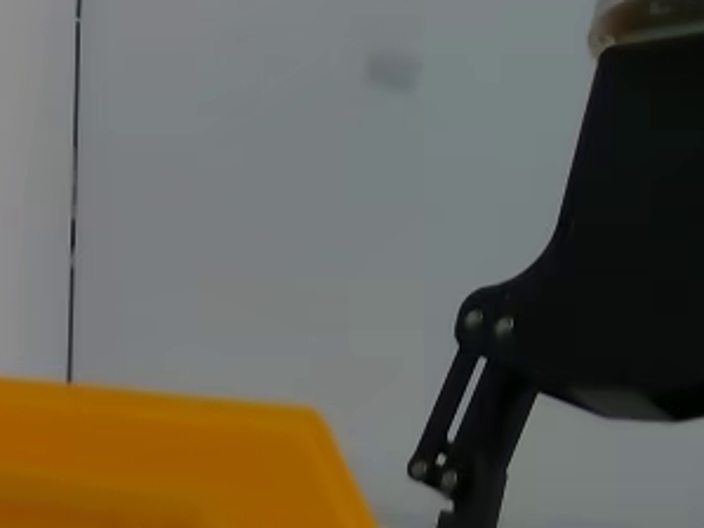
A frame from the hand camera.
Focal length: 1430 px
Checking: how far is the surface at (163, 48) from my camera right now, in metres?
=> 0.866 metres
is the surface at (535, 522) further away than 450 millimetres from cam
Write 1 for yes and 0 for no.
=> 1
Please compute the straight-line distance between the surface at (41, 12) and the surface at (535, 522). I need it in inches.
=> 16.1 inches
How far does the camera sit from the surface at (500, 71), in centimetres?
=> 81.7 centimetres
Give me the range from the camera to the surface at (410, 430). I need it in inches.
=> 32.9 inches
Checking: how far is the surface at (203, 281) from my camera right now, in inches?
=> 34.1 inches
